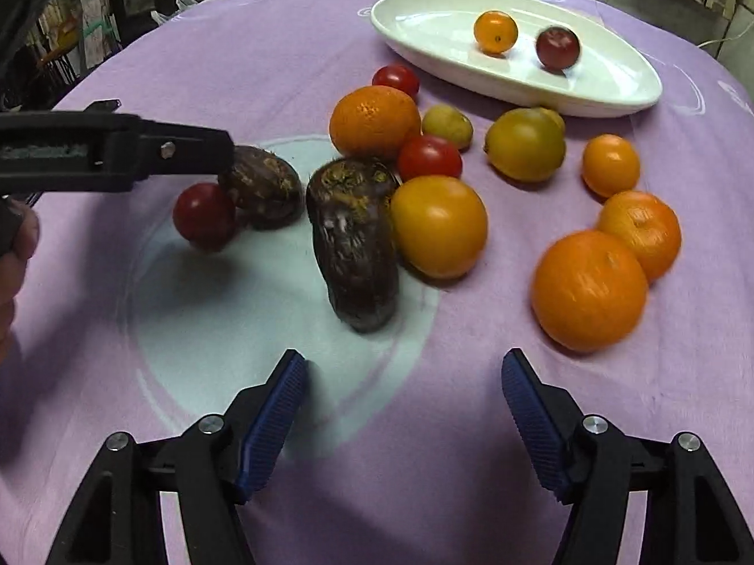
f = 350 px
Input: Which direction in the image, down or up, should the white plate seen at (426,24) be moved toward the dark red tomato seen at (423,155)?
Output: Down.
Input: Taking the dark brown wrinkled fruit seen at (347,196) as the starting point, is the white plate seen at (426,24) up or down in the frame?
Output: Up.
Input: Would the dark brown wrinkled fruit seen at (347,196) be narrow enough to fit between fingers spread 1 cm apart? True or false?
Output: False.
